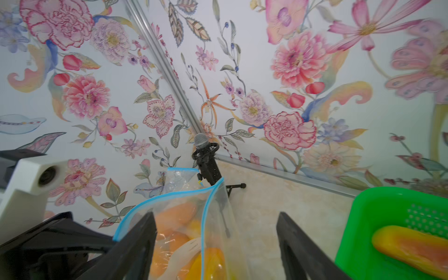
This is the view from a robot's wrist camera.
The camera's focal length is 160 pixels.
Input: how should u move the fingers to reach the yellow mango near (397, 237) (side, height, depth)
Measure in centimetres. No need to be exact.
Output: Looks like 30 cm to the right, 17 cm down and 10 cm forward.
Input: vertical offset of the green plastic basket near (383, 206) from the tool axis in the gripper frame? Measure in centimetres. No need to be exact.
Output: For the arm to point straight at the green plastic basket near (383, 206), its up/down shift in the gripper's own frame is 15 cm down.
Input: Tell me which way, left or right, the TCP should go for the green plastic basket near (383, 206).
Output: Right, that's it.
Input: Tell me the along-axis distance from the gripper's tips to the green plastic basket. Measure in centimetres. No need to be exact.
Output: I'd say 14 cm.
